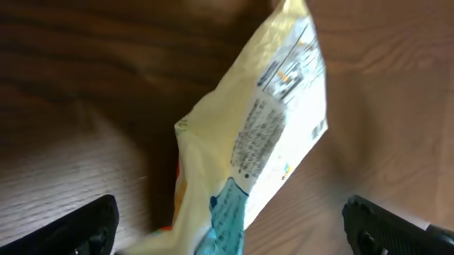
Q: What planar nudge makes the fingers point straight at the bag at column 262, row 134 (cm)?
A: 1.8cm to the right / 1.9cm up.
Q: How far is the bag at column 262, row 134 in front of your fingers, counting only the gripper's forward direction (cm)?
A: 3.0cm.
